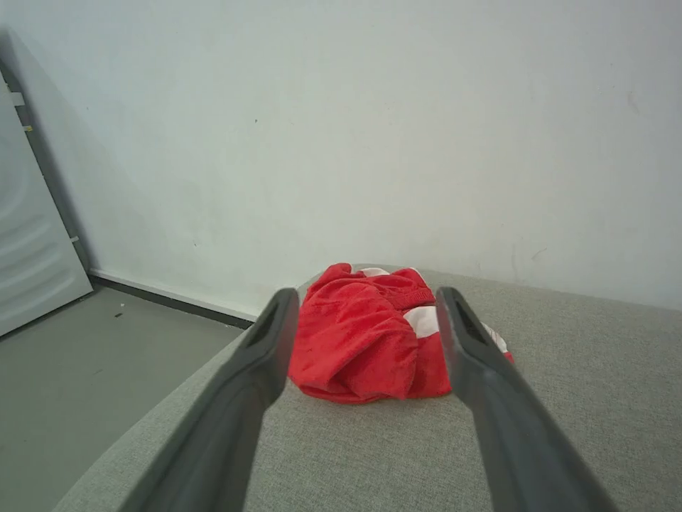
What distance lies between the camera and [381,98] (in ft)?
1.813

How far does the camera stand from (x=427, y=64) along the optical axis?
493mm

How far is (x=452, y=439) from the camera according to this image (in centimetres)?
26.0

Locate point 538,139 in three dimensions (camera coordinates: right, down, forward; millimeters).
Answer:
(283, -169, 465)

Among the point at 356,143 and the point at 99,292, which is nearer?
the point at 356,143

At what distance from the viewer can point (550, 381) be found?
0.929ft

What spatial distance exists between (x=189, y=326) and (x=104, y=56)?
77.8 centimetres

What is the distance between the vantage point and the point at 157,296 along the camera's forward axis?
1.297 meters

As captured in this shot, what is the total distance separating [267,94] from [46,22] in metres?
0.709

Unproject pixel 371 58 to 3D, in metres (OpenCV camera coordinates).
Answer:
(0.046, -0.309, 0.530)

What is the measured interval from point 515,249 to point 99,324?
4.314ft

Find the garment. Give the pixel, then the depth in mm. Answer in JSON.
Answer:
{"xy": [354, 340], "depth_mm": 288}

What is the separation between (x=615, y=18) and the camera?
357 millimetres

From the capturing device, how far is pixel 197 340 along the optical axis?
3.561ft

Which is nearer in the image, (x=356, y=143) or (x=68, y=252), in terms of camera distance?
(x=356, y=143)

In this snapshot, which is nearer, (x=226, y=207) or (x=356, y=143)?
(x=356, y=143)

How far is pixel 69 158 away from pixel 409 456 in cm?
131.6

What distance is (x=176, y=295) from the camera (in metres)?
1.206
